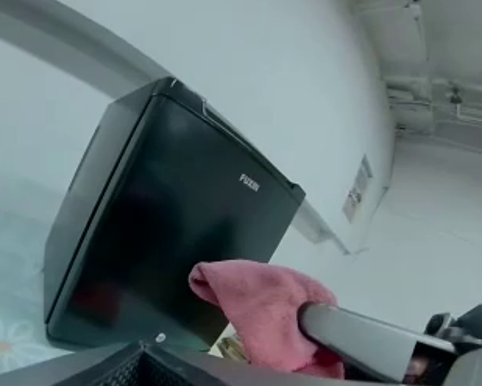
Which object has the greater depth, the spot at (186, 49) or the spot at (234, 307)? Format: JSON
{"value": "spot at (186, 49)"}
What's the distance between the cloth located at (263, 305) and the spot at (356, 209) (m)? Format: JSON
{"value_m": 2.413}
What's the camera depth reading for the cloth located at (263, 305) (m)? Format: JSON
{"value_m": 0.158}
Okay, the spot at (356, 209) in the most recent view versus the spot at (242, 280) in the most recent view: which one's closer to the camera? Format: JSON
{"value": "spot at (242, 280) in the most recent view"}
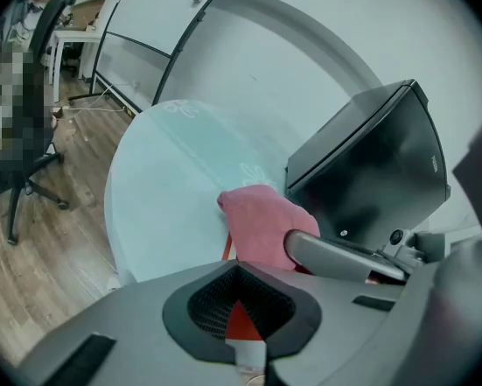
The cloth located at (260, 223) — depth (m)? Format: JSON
{"value_m": 0.135}
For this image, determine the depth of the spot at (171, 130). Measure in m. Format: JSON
{"value_m": 0.246}
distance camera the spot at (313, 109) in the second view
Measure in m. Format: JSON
{"value_m": 0.669}
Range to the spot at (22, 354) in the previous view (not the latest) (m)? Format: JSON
{"value_m": 0.195}
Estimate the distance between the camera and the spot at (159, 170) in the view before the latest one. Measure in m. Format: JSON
{"value_m": 0.307}
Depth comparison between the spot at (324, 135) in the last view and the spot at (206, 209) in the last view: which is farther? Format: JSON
{"value": "spot at (324, 135) in the last view"}
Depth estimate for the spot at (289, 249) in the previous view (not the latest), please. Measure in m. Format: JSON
{"value_m": 1.894}
